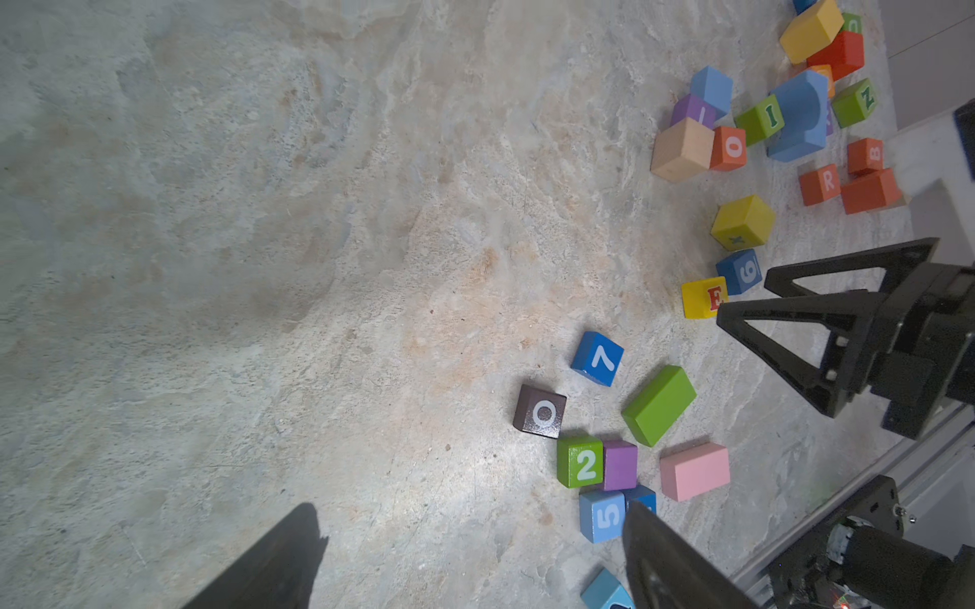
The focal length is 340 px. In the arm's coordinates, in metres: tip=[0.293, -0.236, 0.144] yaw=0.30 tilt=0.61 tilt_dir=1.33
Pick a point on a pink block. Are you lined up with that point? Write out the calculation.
Pink block: at (695, 470)
Going straight down, the gripper lands at: (405, 413)
Gap right in the picture ~ 0.232 m
Gap up in the picture ~ -0.057 m
Picture right, in the arm's axes = (cos(yaw), sin(yaw)) = (cos(0.30), sin(0.30)) = (0.955, 0.296)
Picture up, in the arm's axes = (-sin(yaw), cos(yaw)) = (-0.296, 0.955)
Move = gap right * picture right + gap up * picture up = 0.232 * (0.955, 0.296) + (-0.057) * (-0.296, 0.955) = (0.238, 0.014) m
Target = tip + move = (0.293, -0.236) + (0.238, 0.014) = (0.531, -0.222) m
Length of the move = sqrt(0.238**2 + 0.014**2) = 0.238 m
Lined up (within 0.02 m)? 0.238 >= 0.02, so no
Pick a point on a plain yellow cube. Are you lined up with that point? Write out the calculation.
Plain yellow cube: at (746, 218)
Going straight down, the gripper lands at: (405, 413)
Gap right in the picture ~ 0.268 m
Gap up in the picture ~ 0.135 m
Picture right, in the arm's axes = (cos(yaw), sin(yaw)) = (cos(0.30), sin(0.30)) = (0.955, 0.296)
Picture up, in the arm's axes = (-sin(yaw), cos(yaw)) = (-0.296, 0.955)
Move = gap right * picture right + gap up * picture up = 0.268 * (0.955, 0.296) + 0.135 * (-0.296, 0.955) = (0.216, 0.208) m
Target = tip + move = (0.293, -0.236) + (0.216, 0.208) = (0.509, -0.028) m
Length of the move = sqrt(0.216**2 + 0.208**2) = 0.300 m
Lined up (within 0.02 m)? 0.300 >= 0.02, so no
